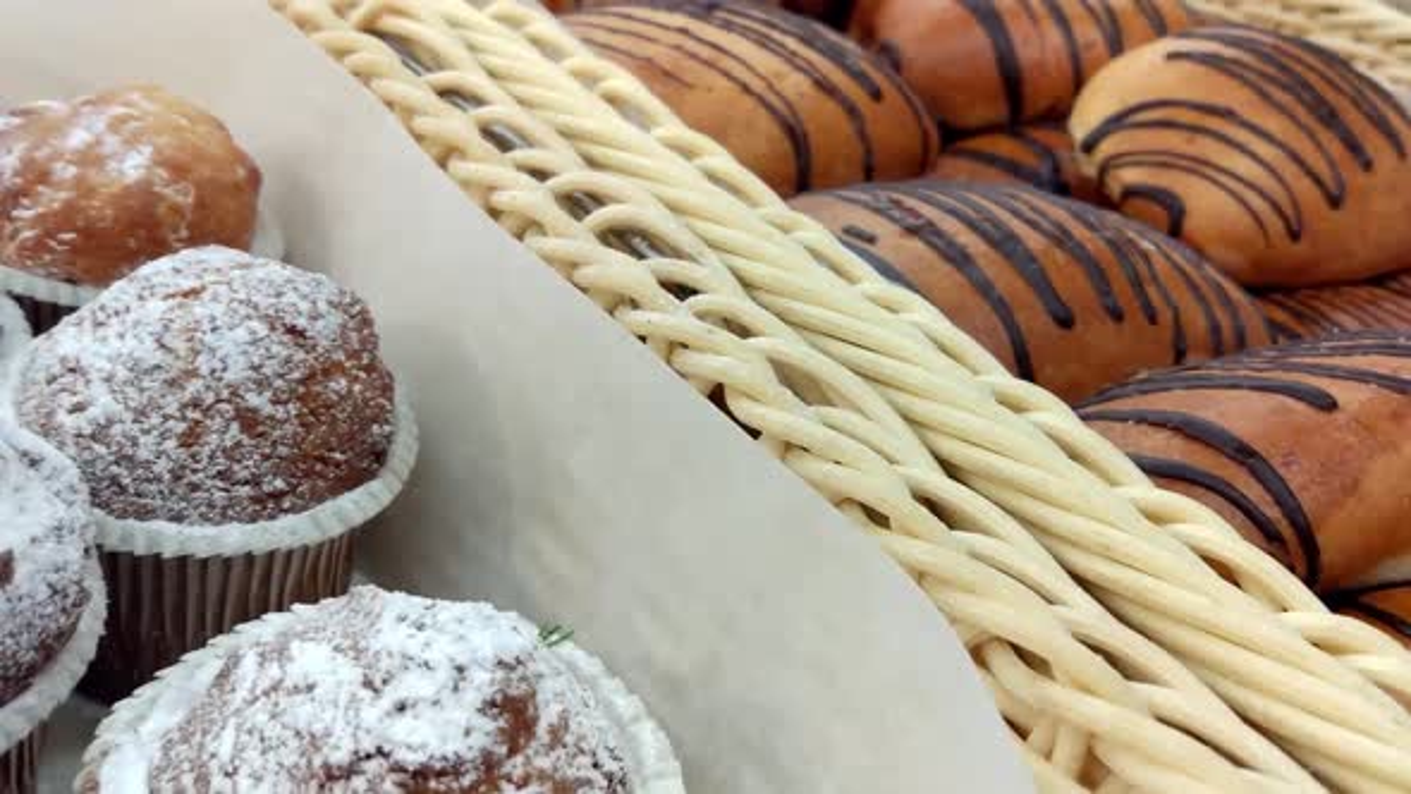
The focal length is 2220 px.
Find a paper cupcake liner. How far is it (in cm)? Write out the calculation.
Position in the image: (228, 572)
Edge pixels: (80, 687), (414, 462)
Apparent span = sqrt((414 - 80)^2 + (687 - 462)^2) = 403 px
Actual span: about 7.0 cm
Depth = focal length * actual span / apparent span = 2220 * 7.0 / 403 = 38.6 cm
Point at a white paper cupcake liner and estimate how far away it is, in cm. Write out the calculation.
Position in the image: (281, 527)
Edge pixels: (106, 551), (410, 472)
Apparent span = sqrt((410 - 106)^2 + (551 - 472)^2) = 314 px
Actual span: about 5.4 cm
Depth = focal length * actual span / apparent span = 2220 * 5.4 / 314 = 38.2 cm
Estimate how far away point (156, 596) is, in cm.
38.4
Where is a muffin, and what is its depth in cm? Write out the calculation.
Position in the image: (216, 443)
Edge pixels: (168, 663), (249, 257)
Apparent span = sqrt((249 - 168)^2 + (663 - 257)^2) = 414 px
Actual span: about 7.1 cm
Depth = focal length * actual span / apparent span = 2220 * 7.1 / 414 = 38.1 cm
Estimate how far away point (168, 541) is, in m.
0.373
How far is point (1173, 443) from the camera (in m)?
0.417
